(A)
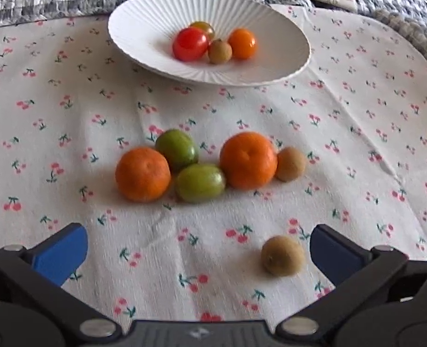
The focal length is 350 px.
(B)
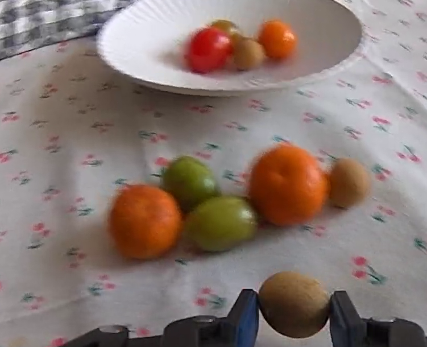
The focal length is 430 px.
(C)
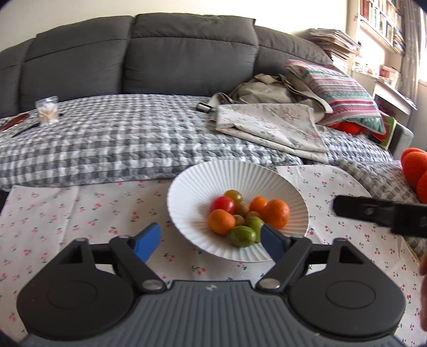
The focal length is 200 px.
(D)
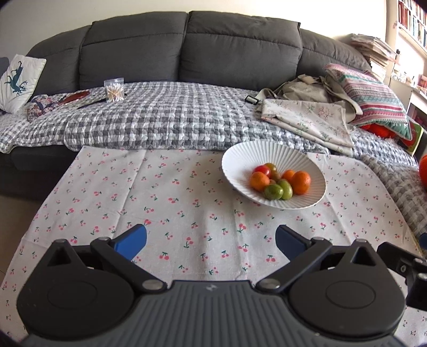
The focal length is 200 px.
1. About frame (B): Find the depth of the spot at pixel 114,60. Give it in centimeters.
29.9 cm
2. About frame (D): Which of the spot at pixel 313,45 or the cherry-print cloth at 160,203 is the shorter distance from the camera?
the cherry-print cloth at 160,203
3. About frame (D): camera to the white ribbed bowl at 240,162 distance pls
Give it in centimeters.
41.2 cm
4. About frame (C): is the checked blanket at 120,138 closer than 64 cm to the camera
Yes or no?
yes
